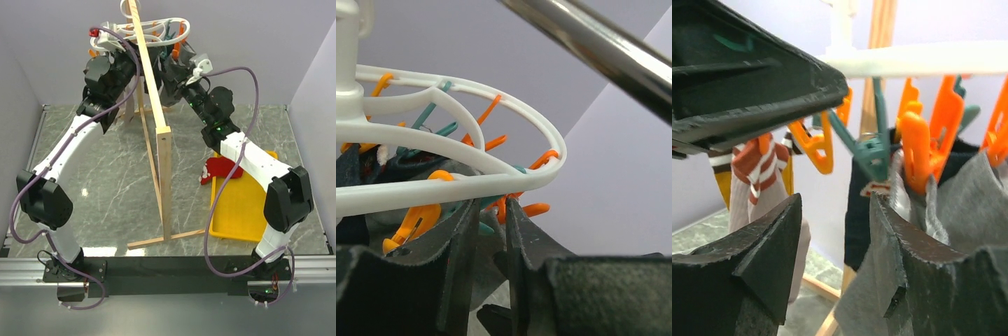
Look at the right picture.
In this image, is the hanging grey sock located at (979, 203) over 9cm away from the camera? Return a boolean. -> true
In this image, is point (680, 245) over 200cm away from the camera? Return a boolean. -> false
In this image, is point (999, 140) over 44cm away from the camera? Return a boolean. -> false
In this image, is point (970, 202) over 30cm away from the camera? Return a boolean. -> false
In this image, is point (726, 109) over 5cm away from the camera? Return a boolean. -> true
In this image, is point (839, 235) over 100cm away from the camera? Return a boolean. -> false
